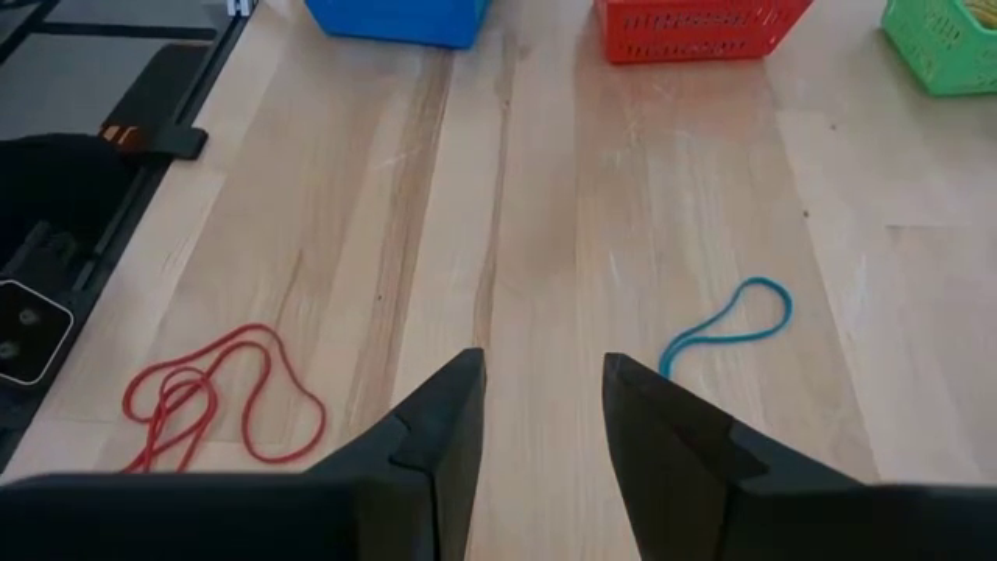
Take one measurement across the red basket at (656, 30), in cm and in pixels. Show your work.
Physical size ≈ 13.2 cm
Edge pixels: (603, 31), (787, 31)
Size in the image = 787 - 603 = 184 px
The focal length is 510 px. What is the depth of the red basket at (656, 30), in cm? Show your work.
Depth = focal length · physical size / size in the image = 510 · 13.2 / 184 = 36.6 cm
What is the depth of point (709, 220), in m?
0.309
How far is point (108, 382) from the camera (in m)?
0.266
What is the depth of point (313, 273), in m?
0.298
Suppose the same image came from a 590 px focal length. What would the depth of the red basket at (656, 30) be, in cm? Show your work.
Depth = focal length · physical size / size in the image = 590 · 13.2 / 184 = 42.3 cm
